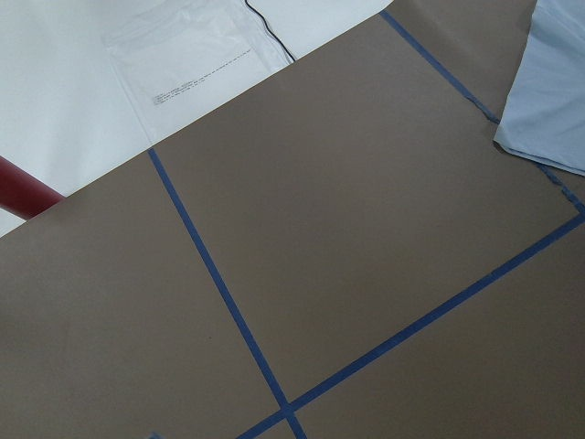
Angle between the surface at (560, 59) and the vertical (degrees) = 90
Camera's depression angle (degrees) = 67
